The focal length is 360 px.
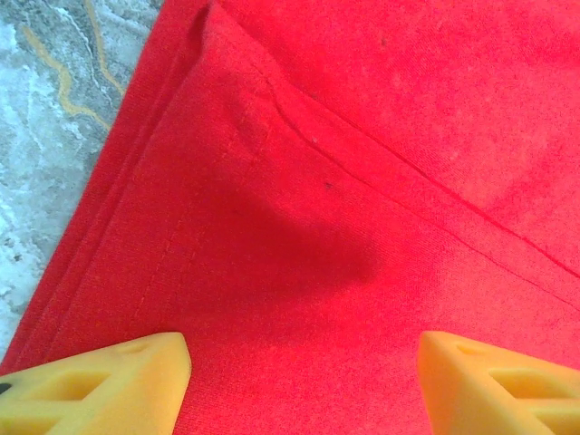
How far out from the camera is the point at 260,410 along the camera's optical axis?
10.4 centimetres

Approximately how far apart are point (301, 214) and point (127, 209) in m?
0.046

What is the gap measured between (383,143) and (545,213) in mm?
92

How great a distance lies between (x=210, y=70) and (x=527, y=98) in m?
0.130

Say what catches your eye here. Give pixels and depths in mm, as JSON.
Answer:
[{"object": "hemmed cloth", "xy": [362, 137], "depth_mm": 115}]

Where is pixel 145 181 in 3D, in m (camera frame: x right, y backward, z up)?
(-0.037, -0.088, 0.009)

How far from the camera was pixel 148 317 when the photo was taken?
0.090 meters

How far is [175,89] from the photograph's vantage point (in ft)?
0.295

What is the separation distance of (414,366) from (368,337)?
24mm

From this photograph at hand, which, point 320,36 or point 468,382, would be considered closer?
point 468,382

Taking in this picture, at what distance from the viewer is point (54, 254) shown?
8.1cm

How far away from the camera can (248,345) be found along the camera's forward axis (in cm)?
10.1

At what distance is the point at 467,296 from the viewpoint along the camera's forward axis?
5.37 inches

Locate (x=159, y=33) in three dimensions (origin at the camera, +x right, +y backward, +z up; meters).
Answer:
(-0.034, -0.087, 0.046)

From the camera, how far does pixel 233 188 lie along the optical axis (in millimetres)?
95

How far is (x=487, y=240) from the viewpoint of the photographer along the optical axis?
140 mm

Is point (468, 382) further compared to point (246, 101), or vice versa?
point (246, 101)

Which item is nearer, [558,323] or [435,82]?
[435,82]
